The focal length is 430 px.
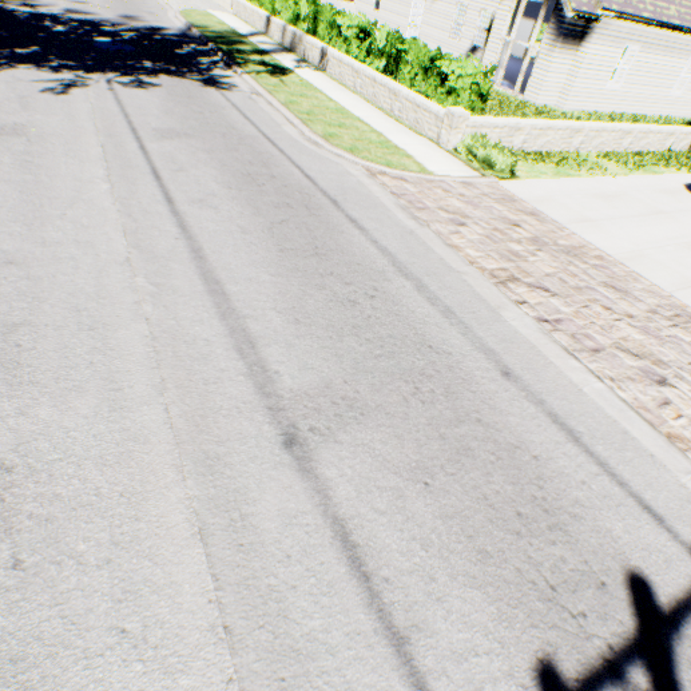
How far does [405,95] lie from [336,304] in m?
9.55

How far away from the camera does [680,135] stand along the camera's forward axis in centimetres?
1510

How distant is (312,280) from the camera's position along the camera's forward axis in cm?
591

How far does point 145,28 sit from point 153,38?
1739mm

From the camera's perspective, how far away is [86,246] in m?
5.80

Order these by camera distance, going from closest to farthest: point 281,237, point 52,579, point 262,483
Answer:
point 52,579 → point 262,483 → point 281,237

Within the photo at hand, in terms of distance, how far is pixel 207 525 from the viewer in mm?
3241

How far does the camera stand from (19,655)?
8.33ft

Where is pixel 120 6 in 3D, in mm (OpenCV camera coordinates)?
(-10224, -15507, 20752)

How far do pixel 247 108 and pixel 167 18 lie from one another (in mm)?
13537

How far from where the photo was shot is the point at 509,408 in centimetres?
455

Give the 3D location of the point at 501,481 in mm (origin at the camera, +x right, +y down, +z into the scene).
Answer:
(1447, 1261, 3828)

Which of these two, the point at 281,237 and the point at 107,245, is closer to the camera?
the point at 107,245

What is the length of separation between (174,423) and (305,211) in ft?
15.5

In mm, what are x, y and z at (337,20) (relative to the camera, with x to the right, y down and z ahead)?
(-237, -11354, 15471)

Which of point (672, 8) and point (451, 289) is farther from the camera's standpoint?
point (672, 8)

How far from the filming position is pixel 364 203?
26.4 feet

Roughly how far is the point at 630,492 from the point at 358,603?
2823mm

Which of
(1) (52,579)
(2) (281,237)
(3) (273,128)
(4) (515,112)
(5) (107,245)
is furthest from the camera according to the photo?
(4) (515,112)

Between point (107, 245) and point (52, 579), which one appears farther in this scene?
point (107, 245)

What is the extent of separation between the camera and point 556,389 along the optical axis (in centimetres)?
487

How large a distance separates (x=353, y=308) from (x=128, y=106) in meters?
8.55

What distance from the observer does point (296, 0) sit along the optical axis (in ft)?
63.3
